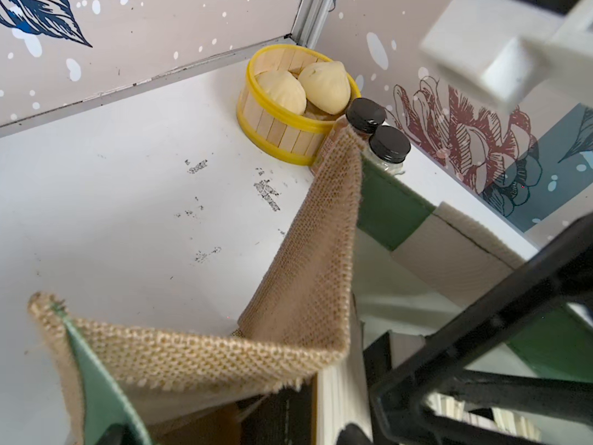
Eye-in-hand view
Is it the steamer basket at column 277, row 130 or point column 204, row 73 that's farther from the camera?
That's point column 204, row 73.
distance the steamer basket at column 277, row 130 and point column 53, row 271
Around 30.2 centimetres, point to point.
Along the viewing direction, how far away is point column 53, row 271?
It's 30.8 centimetres away.
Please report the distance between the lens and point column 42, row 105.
Somewhere near 42.4 centimetres.
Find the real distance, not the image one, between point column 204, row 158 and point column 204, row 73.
Around 17.2 centimetres, point to point.
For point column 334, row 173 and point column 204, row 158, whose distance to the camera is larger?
Point column 204, row 158, it's more distant.
